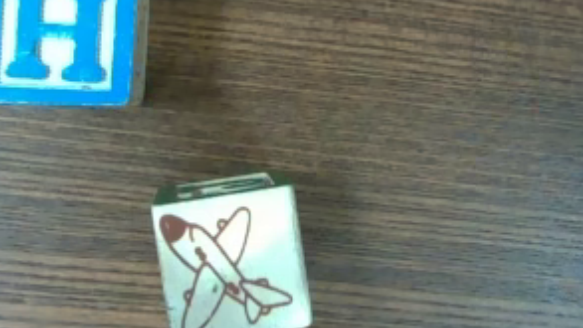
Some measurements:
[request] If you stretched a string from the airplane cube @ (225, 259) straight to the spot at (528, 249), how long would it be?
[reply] About 8.8cm
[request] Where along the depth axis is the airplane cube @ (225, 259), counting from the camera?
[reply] About 13.6cm
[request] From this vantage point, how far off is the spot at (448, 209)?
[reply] About 17.4cm
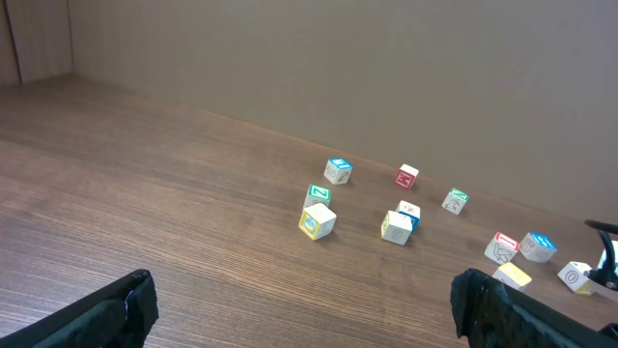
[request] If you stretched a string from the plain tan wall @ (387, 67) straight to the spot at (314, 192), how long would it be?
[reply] About 28.7cm
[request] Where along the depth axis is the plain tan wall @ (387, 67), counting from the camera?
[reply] About 55.0cm
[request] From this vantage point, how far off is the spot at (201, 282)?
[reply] About 28.7cm
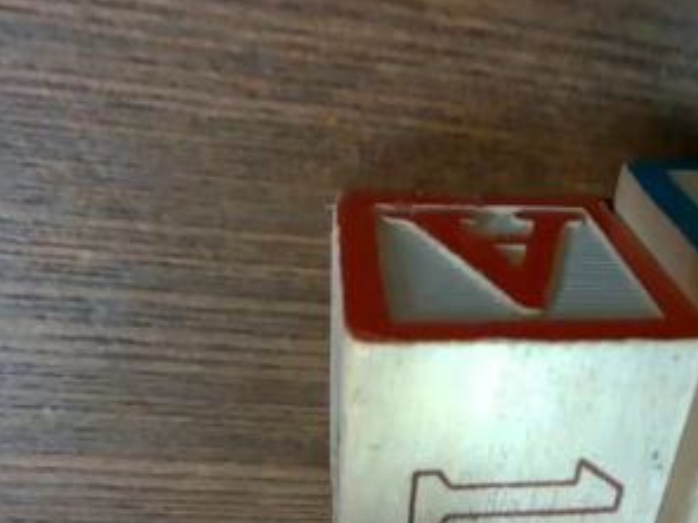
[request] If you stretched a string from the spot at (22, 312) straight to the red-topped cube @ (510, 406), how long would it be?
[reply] About 5.7cm
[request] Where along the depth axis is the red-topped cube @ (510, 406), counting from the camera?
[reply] About 5.8cm
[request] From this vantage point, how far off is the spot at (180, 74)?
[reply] About 7.6cm
